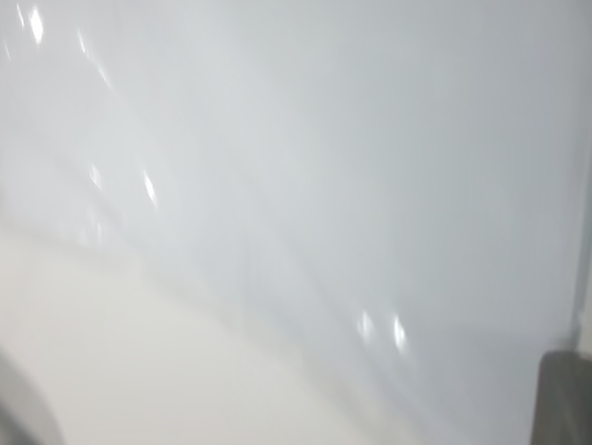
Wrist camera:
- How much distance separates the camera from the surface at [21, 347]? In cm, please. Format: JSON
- {"result_cm": 29.9}
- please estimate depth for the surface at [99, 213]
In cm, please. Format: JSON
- {"result_cm": 27.1}
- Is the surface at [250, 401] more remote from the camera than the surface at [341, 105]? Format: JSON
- {"result": true}
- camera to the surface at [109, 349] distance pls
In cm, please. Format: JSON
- {"result_cm": 28.5}
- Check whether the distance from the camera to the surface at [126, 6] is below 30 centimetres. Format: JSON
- {"result": true}
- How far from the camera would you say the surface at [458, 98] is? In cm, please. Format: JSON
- {"result_cm": 21.9}
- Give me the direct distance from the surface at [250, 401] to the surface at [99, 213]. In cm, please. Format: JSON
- {"result_cm": 8.2}
